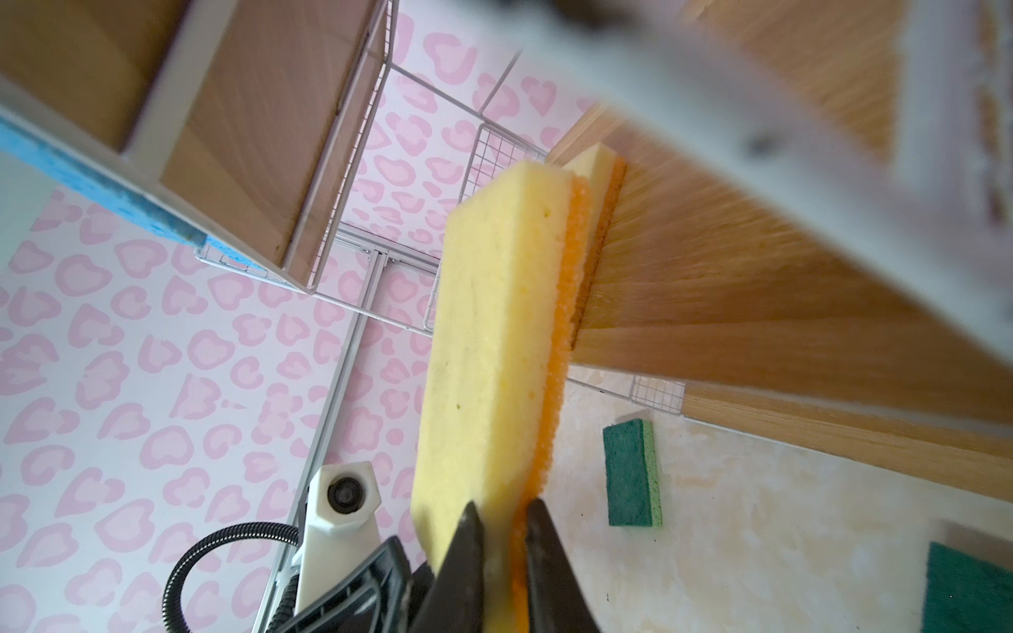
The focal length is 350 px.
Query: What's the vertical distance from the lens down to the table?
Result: 0.359 m
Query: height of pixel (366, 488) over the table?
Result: 0.336 m
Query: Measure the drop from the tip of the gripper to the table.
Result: 0.315 m
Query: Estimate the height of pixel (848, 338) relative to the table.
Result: 0.257 m
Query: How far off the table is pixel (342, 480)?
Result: 0.350 m
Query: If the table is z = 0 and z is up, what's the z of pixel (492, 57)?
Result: 0.315 m
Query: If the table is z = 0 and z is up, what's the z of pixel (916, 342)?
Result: 0.257 m
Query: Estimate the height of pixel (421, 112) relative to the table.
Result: 0.376 m
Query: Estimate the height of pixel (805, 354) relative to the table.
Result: 0.257 m
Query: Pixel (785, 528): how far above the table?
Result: 0.000 m
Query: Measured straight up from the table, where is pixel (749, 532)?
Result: 0.000 m
